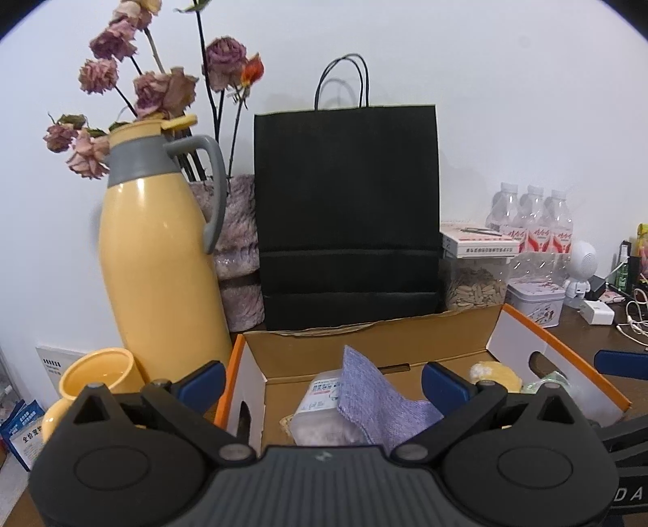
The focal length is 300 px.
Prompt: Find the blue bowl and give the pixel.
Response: There isn't a blue bowl in this view.

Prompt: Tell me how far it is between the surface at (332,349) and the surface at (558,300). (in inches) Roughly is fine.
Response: 15 in

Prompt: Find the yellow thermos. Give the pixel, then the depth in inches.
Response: (158,259), 10 in

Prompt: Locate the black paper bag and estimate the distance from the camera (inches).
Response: (348,211), 16 in

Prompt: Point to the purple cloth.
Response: (376,397)

